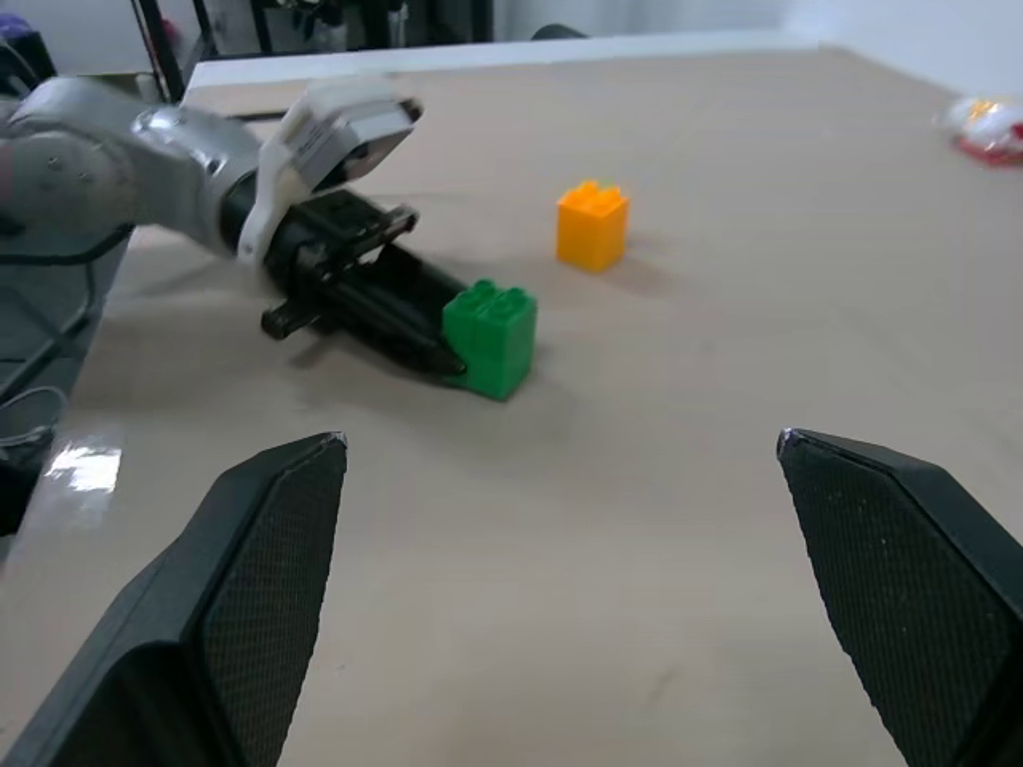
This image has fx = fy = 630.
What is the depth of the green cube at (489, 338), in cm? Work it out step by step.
Actual size: about 5.3 cm
Opposite edges: (489, 280), (489, 397)
Apparent size = 397 - 280 = 117 px
Distance = focal length * actual size / apparent size = 630 * 5.3 / 117 = 28.5 cm
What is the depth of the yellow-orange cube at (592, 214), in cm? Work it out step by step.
Actual size: about 5.4 cm
Opposite edges: (589, 270), (594, 182)
Apparent size = sqrt((594 - 589)^2 + (270 - 182)^2) = 88 px
Distance = focal length * actual size / apparent size = 630 * 5.4 / 88 = 38.7 cm
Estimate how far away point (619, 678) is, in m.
0.187
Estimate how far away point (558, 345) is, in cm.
31.6
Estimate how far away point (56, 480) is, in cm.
25.1
